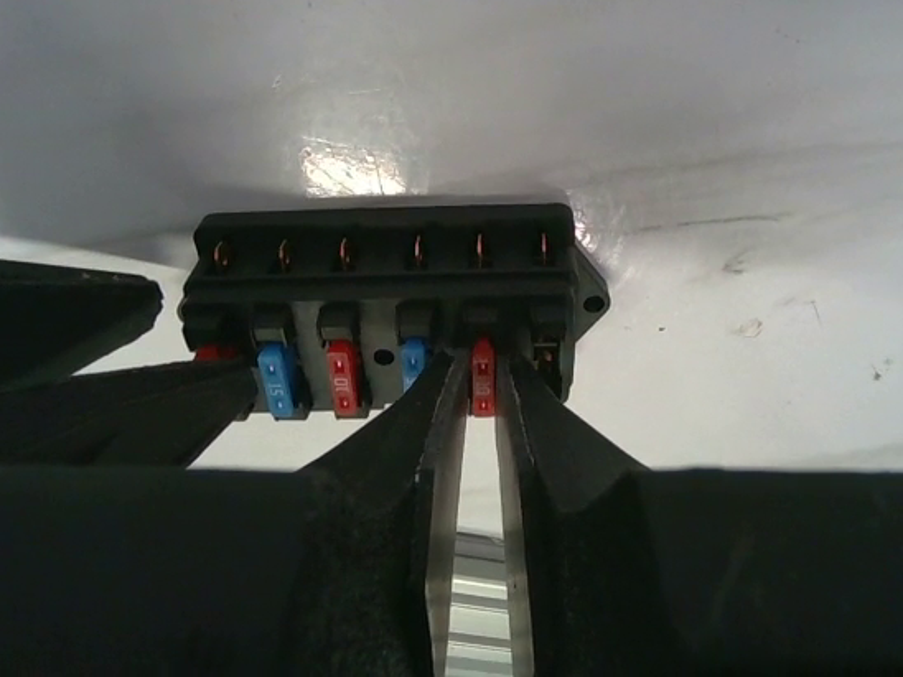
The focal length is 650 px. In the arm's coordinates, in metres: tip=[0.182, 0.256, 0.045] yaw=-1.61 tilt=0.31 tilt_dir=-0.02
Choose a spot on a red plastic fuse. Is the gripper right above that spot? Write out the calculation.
Red plastic fuse: at (481, 363)
Going straight down, the gripper lands at: (467, 364)
Gap right in the picture ≈ 0.003 m
Gap up in the picture ≈ 0.000 m
Picture right, in the arm's axes = (cos(yaw), sin(yaw)) = (cos(-1.61), sin(-1.61)) = (-0.039, -0.999)
Picture up, in the arm's axes = (-sin(yaw), cos(yaw)) = (0.999, -0.039)
Move = gap right × picture right + gap up × picture up = 0.003 × (-0.039, -0.999) + 0.000 × (0.999, -0.039) = (0.000, -0.003) m
New position = tip + move = (0.182, 0.256) + (0.000, -0.003) = (0.182, 0.253) m
Distance to move = √(0.000² + (-0.003)²) = 0.003 m
Lined up (within 0.02 m)? 0.003 < 0.02, so yes
